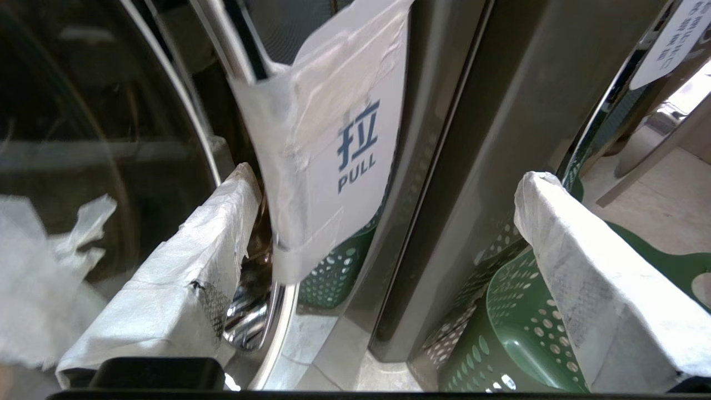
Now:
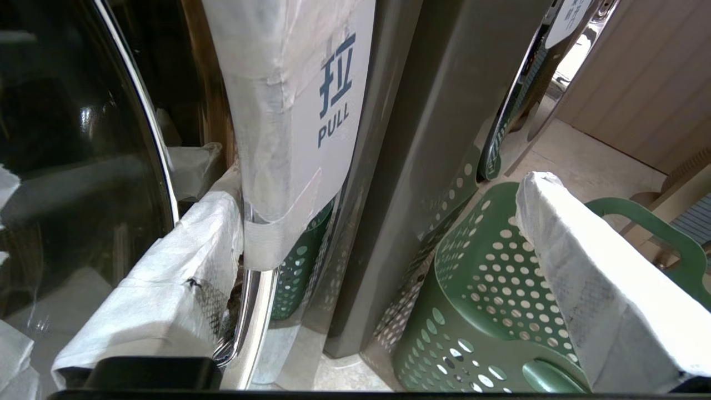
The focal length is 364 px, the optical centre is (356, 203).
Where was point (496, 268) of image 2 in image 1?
hidden
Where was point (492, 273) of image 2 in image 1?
hidden
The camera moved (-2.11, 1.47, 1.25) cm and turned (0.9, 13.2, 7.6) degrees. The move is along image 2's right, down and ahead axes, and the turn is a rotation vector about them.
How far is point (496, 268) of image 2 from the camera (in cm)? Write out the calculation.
In image 1: hidden, so can't triangulate
Estimated depth ≈ 58.5 cm
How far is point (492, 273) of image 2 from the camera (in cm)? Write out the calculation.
In image 1: hidden, so can't triangulate
Estimated depth ≈ 59.3 cm
